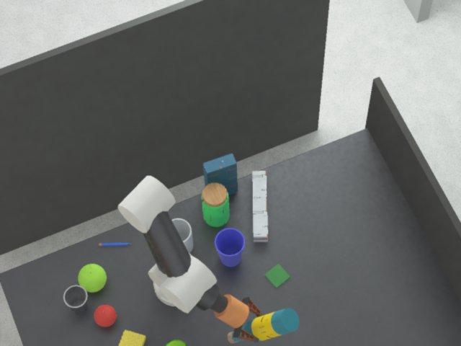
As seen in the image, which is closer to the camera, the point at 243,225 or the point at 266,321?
the point at 266,321

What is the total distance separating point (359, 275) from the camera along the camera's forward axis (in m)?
3.348

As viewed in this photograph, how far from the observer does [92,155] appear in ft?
12.178

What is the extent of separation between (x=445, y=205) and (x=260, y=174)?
577 mm

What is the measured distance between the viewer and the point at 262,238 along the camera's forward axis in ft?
11.070

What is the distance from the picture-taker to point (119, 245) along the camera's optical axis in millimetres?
3400

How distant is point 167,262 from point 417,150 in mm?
772

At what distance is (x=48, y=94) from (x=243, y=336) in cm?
87.8

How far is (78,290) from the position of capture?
129.23 inches

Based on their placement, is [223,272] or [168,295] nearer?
[168,295]

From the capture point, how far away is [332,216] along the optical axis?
342.8 centimetres

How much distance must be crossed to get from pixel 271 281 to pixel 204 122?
70.1 cm

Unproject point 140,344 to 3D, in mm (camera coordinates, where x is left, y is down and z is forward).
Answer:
(245, 469, 3249)

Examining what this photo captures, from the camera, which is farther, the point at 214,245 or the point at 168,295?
the point at 214,245

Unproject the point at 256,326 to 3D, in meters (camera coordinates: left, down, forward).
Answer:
(-0.065, 0.391, 3.029)

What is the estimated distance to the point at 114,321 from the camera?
10.765 ft

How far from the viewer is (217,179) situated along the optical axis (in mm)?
3346
